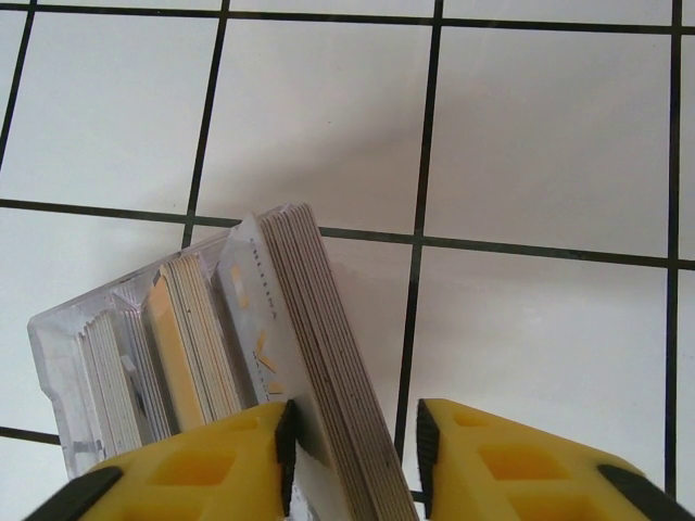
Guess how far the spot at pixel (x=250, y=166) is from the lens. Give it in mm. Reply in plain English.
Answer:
Looks like 189 mm.
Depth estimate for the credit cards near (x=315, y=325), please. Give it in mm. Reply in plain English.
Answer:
I'd say 79 mm.
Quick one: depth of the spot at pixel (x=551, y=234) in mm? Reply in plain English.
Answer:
Its depth is about 173 mm.
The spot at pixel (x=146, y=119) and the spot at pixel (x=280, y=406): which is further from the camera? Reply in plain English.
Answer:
The spot at pixel (x=146, y=119) is the farther one.
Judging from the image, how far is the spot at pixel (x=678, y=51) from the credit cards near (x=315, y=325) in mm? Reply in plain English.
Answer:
I get 202 mm.
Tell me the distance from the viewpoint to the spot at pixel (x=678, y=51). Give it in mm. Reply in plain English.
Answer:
I'd estimate 178 mm.
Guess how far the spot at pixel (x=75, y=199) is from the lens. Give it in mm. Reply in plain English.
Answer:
196 mm.
